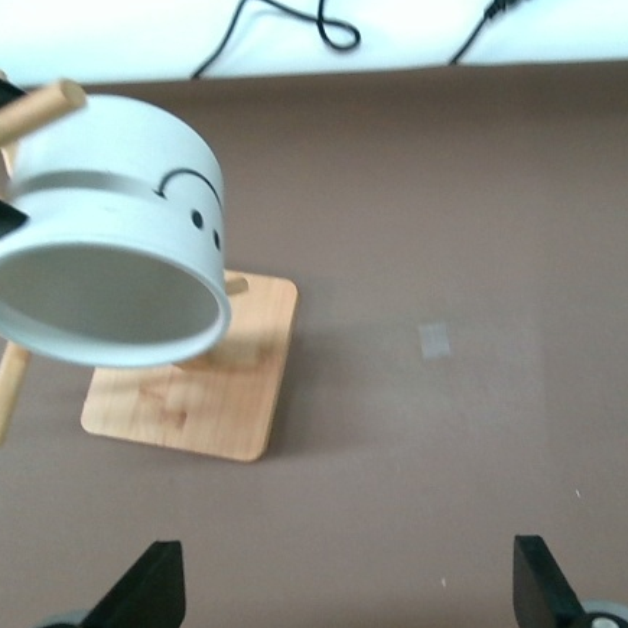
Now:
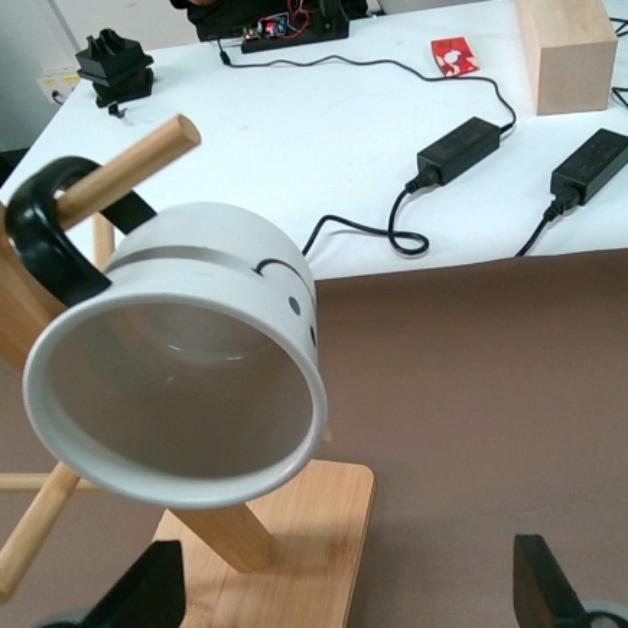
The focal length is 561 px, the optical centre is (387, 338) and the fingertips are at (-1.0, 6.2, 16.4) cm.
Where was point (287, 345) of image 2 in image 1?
[191, 271]
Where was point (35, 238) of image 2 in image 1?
out of view
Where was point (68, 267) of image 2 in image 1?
out of view
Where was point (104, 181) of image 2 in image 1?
out of view
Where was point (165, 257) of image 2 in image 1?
[73, 187]
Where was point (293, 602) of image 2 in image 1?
[230, 393]
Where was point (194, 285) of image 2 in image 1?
[102, 225]
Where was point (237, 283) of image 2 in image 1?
[141, 214]
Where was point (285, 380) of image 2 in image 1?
[193, 283]
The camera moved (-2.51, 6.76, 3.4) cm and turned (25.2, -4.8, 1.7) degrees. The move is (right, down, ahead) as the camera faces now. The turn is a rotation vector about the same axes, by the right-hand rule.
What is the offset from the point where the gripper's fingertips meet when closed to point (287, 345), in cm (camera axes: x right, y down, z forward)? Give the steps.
In image 1: (191, 271)
Lens distortion: small
Corrected for the turn = (191, 271) rotated by (-25.2, 4.8, -1.7) degrees = (237, 529)
Disparity in y = 529 − 345 = 184 px
Pixels from centre = 529 − 338 = 191 px
Depth = (focal length × move down − pixels from centre × move ahead) / disparity = (561 × 6.76 − 191 × 3.4) / 184 = (3792.36 − 649.4) / 184 = 3142.96 / 184 = 17.1 cm
Right of the camera = (x − centre x) × depth / focal length = (287 − 387) × 17.1 / 561 = -3.0 cm
Down from the camera = (y − centre y) × depth / focal length = (345 − 338) × 17.1 / 561 = 0.2 cm
Offset = (right, down, depth) − fingertips = (-3.0, 0.2, 17.1) − (-1.0, 6.2, 16.4) = (-2.0, -6.0, 0.7) cm
Between the fingers? no
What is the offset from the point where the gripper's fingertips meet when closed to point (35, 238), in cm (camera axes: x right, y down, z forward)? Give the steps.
In image 1: out of view, so can't triangulate
Depth by eye ≈ 16.3 cm
Right of the camera = (x − centre x) × depth / focal length = (35 − 387) × 16.3 / 561 = -10.2 cm
Down from the camera = (y − centre y) × depth / focal length = (238 − 338) × 16.3 / 561 = -2.9 cm
Offset = (right, down, depth) − fingertips = (-10.2, -2.9, 16.3) − (-1.0, 6.2, 16.4) = (-9.2, -9.1, -0.1) cm
Between the fingers? no
